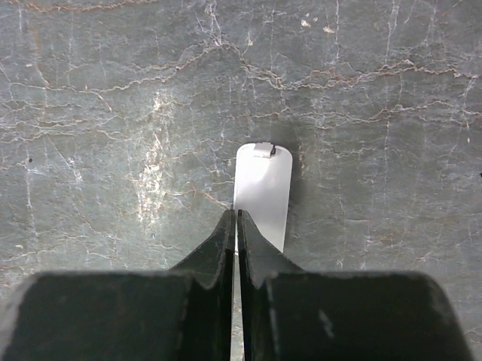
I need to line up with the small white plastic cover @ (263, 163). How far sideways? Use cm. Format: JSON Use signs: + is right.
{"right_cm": 1.4}
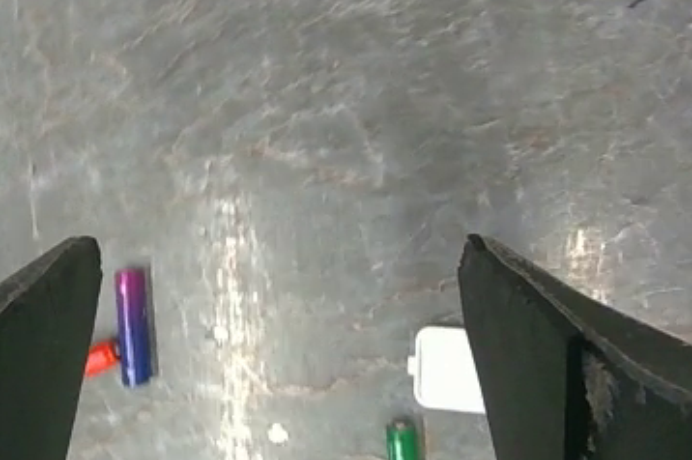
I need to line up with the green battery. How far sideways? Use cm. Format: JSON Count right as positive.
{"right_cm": 4.1}
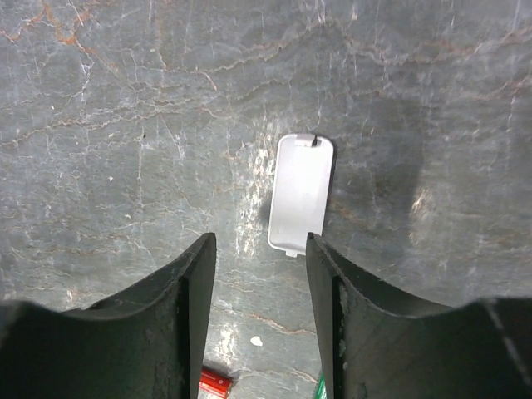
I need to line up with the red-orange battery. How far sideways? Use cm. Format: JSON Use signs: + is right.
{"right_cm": -3.1}
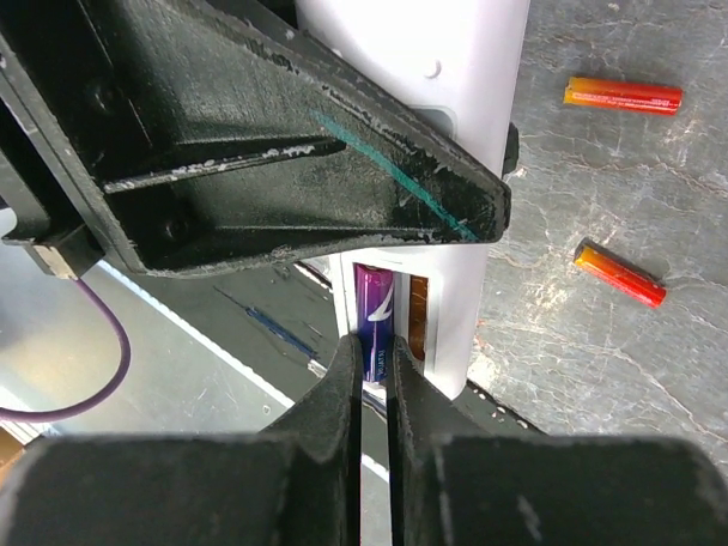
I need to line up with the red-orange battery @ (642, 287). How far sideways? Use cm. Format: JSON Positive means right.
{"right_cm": 12.4}
